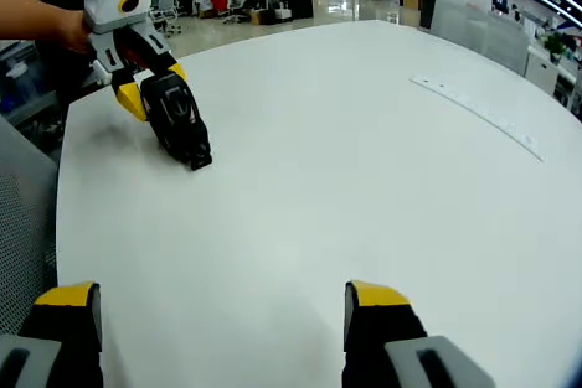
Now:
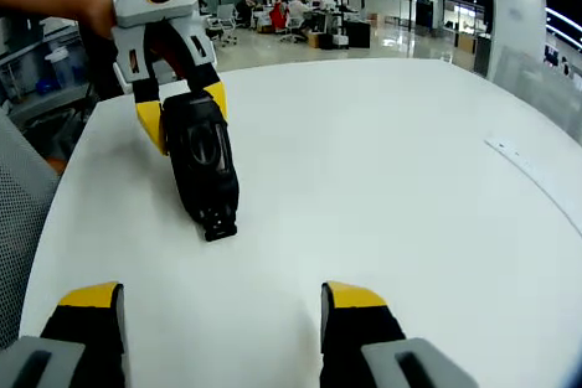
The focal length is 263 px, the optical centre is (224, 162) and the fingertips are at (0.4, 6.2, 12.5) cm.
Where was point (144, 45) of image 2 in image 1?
[115, 45]
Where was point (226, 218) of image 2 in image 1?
[203, 152]
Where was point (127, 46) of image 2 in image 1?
[102, 47]
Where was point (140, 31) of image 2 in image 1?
[110, 35]
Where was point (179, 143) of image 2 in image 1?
[160, 104]
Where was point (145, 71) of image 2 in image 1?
[120, 63]
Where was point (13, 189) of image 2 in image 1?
[21, 179]
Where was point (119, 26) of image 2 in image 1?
[95, 33]
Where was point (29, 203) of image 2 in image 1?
[38, 187]
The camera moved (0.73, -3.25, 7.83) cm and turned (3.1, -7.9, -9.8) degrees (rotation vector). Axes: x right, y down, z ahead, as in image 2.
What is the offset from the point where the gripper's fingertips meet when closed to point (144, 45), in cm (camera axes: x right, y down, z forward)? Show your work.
Match in image 1: (115, 45)
Lens distortion: too large to triangulate
Depth by eye ≈ 22.2 cm
Right of the camera ≈ -7.5 cm
Down from the camera ≈ -11.1 cm
Offset = (right, down, depth) − fingertips = (-7.5, -11.1, 22.2) − (0.4, 6.2, 12.5) = (-7.9, -17.3, 9.7) cm
Between the fingers? no
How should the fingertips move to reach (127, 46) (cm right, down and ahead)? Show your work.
Match in image 1: (102, 47)
Lens distortion: too large to triangulate
Depth by eye ≈ 21.4 cm
Right of the camera ≈ -9.0 cm
Down from the camera ≈ -10.8 cm
Offset = (right, down, depth) − fingertips = (-9.0, -10.8, 21.4) − (0.4, 6.2, 12.5) = (-9.4, -17.0, 8.9) cm
Between the fingers? no
